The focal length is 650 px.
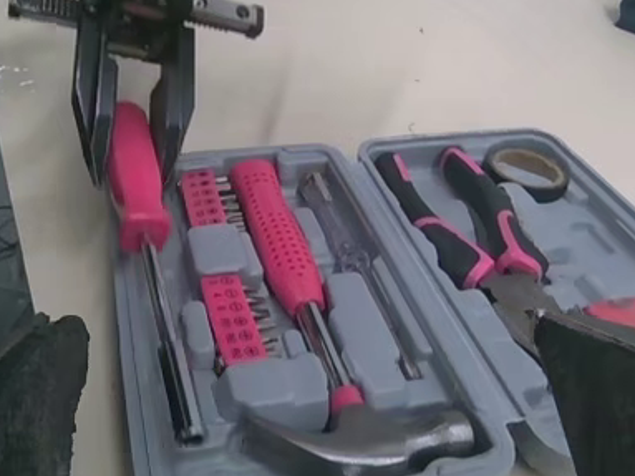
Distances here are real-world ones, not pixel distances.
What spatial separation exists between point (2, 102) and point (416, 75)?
27.1 cm

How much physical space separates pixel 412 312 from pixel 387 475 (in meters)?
0.073

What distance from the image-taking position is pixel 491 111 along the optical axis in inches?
17.37

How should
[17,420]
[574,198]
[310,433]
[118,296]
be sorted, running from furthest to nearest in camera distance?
[574,198] > [118,296] > [310,433] > [17,420]

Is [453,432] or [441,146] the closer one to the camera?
[453,432]

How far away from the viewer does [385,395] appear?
0.227m

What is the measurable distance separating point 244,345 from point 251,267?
0.130 feet

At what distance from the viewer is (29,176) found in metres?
0.324

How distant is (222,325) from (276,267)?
0.036m

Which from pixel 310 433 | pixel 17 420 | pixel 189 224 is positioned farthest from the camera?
pixel 189 224

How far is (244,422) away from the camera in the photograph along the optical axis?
0.702 ft

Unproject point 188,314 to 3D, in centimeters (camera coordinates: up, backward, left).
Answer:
(-2.9, -24.5, 4.9)

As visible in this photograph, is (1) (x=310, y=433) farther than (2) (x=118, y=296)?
No

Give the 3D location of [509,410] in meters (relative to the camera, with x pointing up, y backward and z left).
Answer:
(-0.059, -0.227, -0.065)

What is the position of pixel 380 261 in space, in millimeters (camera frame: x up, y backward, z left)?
(-10, -279, -26)

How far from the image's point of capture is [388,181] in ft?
1.079

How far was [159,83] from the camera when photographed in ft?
0.941

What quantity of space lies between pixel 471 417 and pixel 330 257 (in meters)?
0.094

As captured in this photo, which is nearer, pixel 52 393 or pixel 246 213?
pixel 52 393

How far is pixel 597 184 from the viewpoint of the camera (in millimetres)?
349

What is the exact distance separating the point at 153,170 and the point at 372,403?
0.127 m

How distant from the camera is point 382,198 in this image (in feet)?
1.039

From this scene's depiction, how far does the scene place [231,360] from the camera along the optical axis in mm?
231
